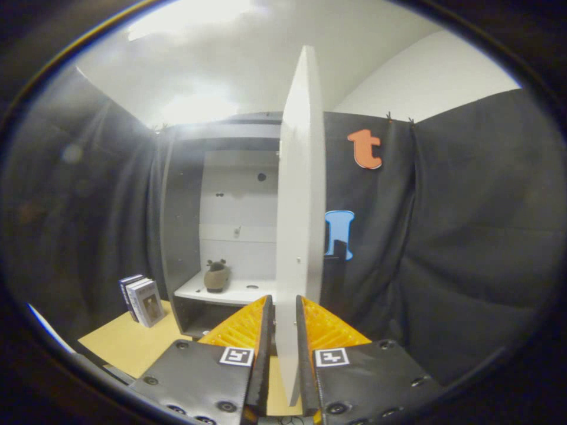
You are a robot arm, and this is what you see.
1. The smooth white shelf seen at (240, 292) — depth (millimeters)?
Its depth is about 582 millimeters.
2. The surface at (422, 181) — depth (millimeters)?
Its depth is about 749 millimeters.
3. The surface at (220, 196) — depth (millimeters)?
Its depth is about 817 millimeters.
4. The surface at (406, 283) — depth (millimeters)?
Its depth is about 773 millimeters.
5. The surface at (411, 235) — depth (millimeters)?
Its depth is about 795 millimeters.
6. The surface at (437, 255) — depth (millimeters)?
Its depth is about 615 millimeters.
